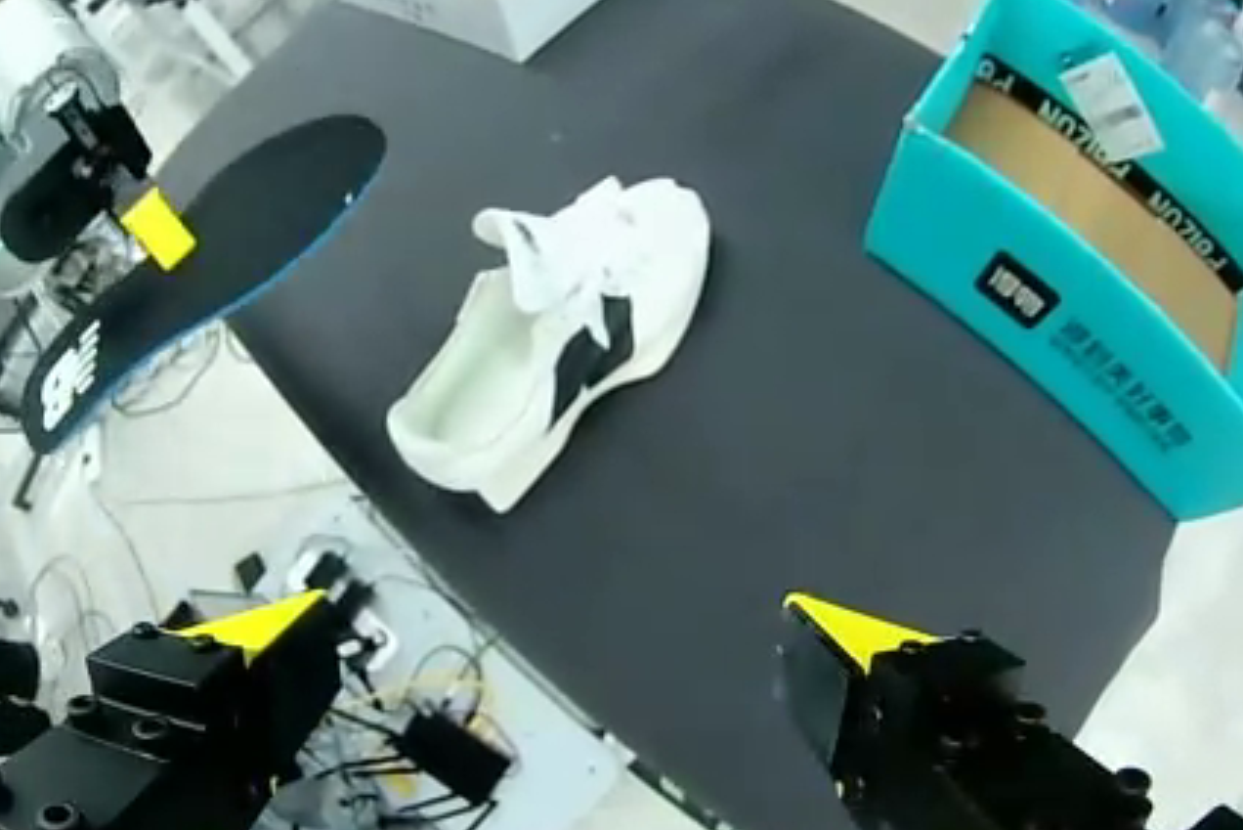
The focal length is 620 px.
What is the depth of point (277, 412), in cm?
144.3
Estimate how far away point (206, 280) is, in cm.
26.8
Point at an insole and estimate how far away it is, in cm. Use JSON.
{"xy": [271, 212], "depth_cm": 28.4}
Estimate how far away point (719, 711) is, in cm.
37.9
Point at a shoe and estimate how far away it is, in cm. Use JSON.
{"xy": [540, 327], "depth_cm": 38.0}
